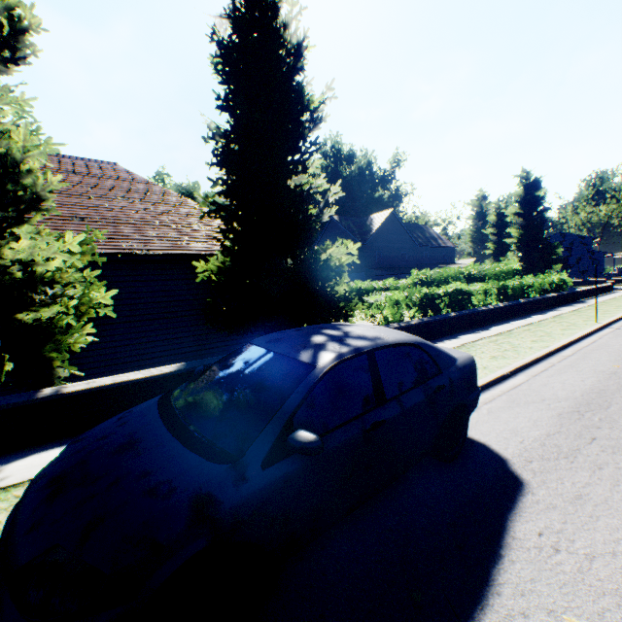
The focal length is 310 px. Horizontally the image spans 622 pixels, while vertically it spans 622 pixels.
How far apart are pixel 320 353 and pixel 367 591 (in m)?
1.78

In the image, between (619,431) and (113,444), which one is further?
(619,431)

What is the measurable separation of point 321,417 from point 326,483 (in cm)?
48

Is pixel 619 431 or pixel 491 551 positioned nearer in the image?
pixel 491 551

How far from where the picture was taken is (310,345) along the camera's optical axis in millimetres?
3098

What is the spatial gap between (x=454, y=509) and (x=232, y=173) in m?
7.83

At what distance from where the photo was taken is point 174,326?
976 centimetres

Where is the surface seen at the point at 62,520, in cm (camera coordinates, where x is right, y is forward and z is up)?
(-147, 184, -124)

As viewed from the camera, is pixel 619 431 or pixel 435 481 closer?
pixel 435 481

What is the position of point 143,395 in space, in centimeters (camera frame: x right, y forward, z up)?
(-305, 566, -153)

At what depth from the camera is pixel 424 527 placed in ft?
9.12

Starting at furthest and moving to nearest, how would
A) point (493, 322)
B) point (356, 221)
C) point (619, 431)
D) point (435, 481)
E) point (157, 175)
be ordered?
point (157, 175) → point (356, 221) → point (493, 322) → point (619, 431) → point (435, 481)

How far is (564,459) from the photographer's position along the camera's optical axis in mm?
3648

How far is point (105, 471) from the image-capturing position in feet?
7.07

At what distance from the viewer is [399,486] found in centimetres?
336

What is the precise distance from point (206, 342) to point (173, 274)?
2.42 meters

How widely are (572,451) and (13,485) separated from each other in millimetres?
6716

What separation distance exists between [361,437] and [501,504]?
5.44 ft

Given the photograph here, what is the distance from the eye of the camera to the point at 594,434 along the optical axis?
13.6 feet

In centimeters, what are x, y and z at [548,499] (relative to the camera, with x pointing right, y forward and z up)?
(231, 303, -183)

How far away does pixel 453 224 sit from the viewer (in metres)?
58.3

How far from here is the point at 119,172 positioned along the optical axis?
12.5 meters

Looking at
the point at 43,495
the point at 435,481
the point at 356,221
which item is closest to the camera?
the point at 43,495
